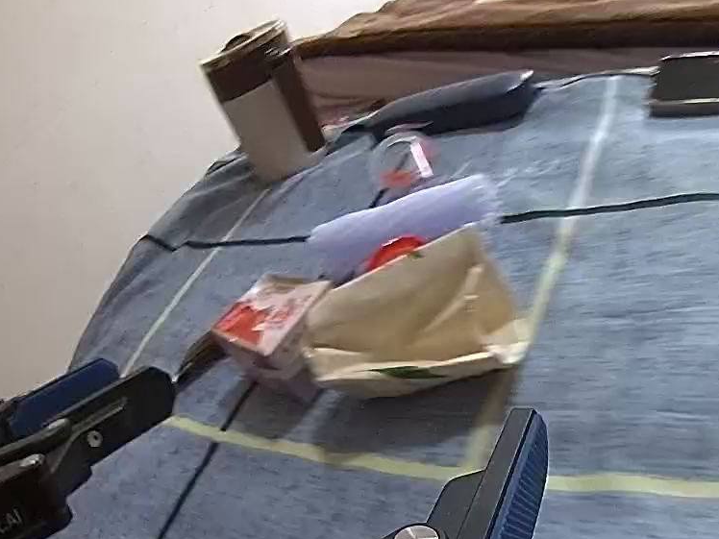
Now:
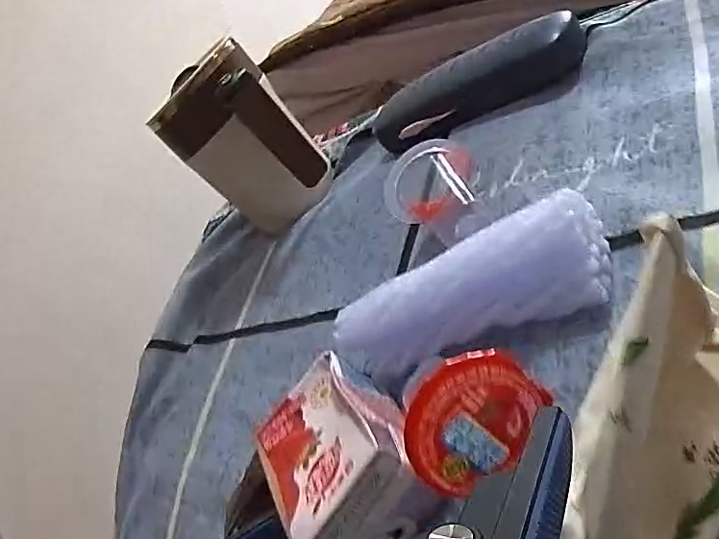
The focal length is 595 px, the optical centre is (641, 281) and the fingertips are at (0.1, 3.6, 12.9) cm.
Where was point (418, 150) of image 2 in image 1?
[400, 136]
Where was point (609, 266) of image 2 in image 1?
[498, 231]
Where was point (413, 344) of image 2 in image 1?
[356, 258]
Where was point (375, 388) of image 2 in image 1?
[325, 284]
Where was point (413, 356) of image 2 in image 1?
[354, 266]
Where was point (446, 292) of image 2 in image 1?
[389, 224]
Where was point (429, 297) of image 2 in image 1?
[373, 229]
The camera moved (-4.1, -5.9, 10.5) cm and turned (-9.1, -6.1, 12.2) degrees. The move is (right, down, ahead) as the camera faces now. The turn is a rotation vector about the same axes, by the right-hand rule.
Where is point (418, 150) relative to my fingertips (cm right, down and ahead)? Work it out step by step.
In image 1: (400, 136)
Lens distortion: large, but it has little effect on this depth
Corrected for the turn = (400, 136) rotated by (9.1, 6.1, -12.2) degrees = (427, 89)
Parallax in y = 89 − 150 = -61 px
Pixels from centre = 89 − 281 = -192 px
Depth = (focal length × move down − pixels from centre × move ahead) ÷ parallax = (595 × (-5.9) − (-192) × 10.5) ÷ (-61) = (-3510.5 − (-2016)) ÷ (-61) = -1494.5 ÷ (-61) = 24.5 cm
Right of the camera ≈ -9.8 cm
Down from the camera ≈ -5.8 cm
Offset = (right, down, depth) − fingertips = (-9.8, -5.8, 24.5) − (0.1, 3.6, 12.9) = (-9.9, -9.4, 11.6) cm
Between the fingers? no
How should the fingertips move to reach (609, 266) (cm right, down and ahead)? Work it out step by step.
In image 1: (498, 231)
Lens distortion: small
Corrected for the turn = (498, 231) rotated by (9.1, 6.1, -12.2) degrees = (543, 162)
Parallax in y = 162 − 266 = -104 px
Pixels from centre = 162 − 281 = -119 px
Depth = (focal length × move down − pixels from centre × move ahead) ÷ parallax = (595 × (-5.9) − (-119) × 10.5) ÷ (-104) = (-3510.5 − (-1249.5)) ÷ (-104) = -2261 ÷ (-104) = 21.7 cm
Right of the camera = (x − centre x) × depth ÷ focal length = (609 − 641) × 21.7 ÷ 595 = -1.2 cm
Down from the camera = (y − centre y) × depth ÷ focal length = (266 − 281) × 21.7 ÷ 595 = -0.5 cm
Offset = (right, down, depth) − fingertips = (-1.2, -0.5, 21.7) − (0.1, 3.6, 12.9) = (-1.3, -4.1, 8.8) cm
Between the fingers? no
